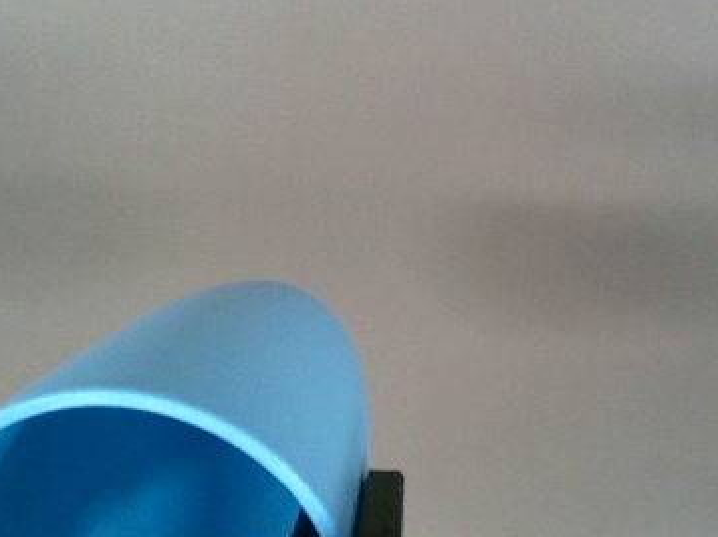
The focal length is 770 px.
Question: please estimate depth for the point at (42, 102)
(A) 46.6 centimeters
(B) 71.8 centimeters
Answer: (A) 46.6 centimeters

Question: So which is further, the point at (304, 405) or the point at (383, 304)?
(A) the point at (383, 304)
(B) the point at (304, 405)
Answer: (A) the point at (383, 304)

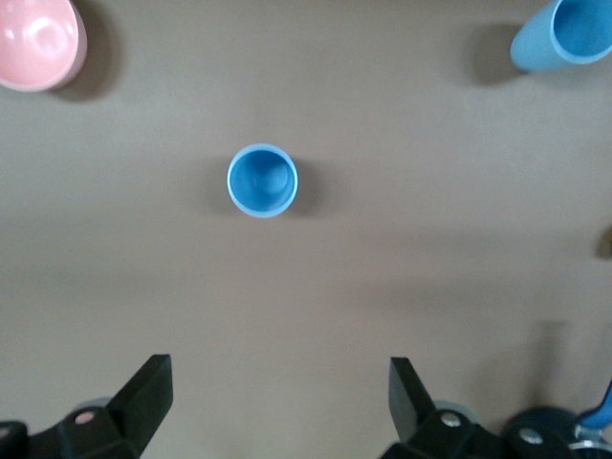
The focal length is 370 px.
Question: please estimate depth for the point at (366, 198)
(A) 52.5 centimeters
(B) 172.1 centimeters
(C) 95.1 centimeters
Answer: (A) 52.5 centimeters

